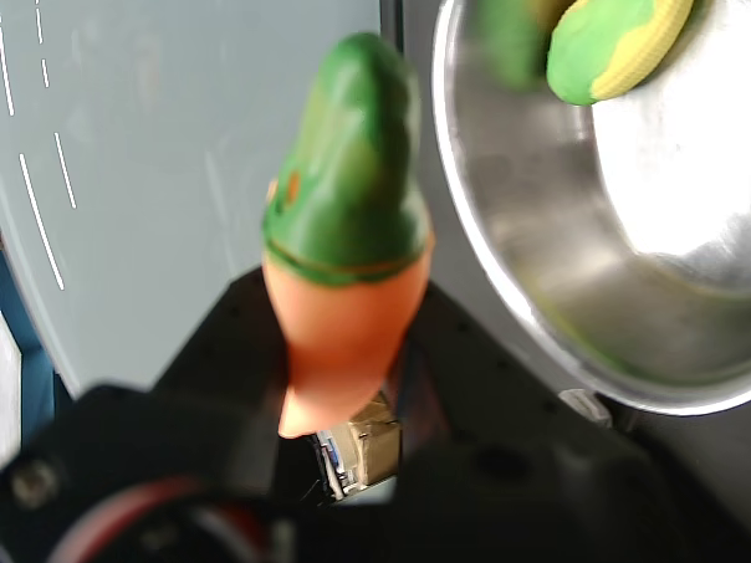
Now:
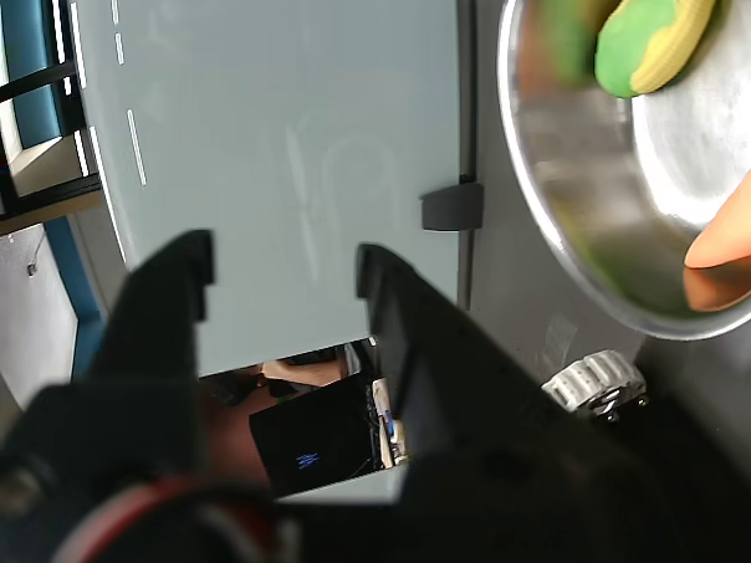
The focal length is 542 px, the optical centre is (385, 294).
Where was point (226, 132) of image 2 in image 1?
[130, 175]
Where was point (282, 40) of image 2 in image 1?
[182, 65]
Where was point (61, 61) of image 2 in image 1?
out of view
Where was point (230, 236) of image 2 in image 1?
[147, 287]
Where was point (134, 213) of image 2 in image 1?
[44, 273]
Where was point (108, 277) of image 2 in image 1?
hidden
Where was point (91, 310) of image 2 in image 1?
[33, 343]
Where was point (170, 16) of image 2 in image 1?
[59, 51]
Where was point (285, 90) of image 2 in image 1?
[189, 121]
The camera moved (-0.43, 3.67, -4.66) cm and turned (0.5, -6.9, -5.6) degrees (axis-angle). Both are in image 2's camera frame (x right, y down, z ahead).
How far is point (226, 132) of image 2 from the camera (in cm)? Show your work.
Match in image 1: (130, 175)
Lens distortion: too large to triangulate
Estimated depth ≈ 45.1 cm
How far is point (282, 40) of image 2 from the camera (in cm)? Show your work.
Match in image 1: (182, 65)
Lens distortion: too large to triangulate
Estimated depth ≈ 41.9 cm
